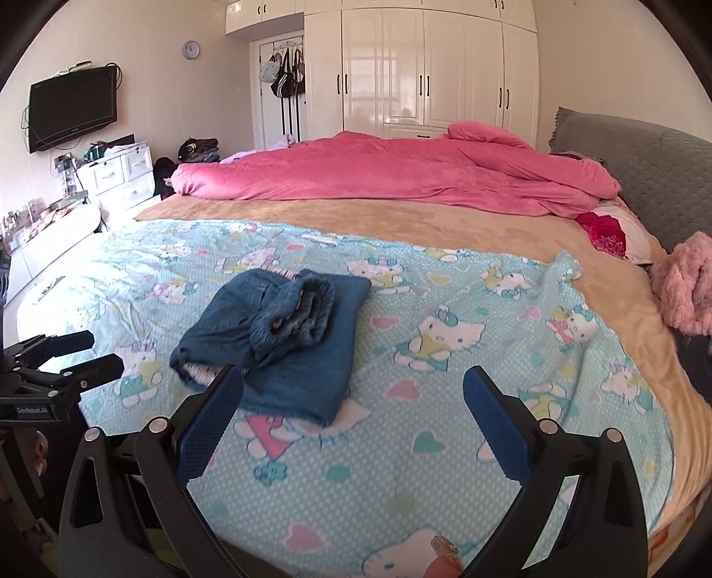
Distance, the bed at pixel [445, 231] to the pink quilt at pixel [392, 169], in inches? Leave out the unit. 12.8
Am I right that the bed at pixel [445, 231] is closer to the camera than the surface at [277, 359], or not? no
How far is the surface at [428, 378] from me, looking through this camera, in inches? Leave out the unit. 10.5
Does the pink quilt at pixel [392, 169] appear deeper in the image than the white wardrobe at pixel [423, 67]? no
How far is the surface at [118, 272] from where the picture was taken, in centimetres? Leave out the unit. 46.5
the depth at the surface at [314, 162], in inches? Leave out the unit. 32.6
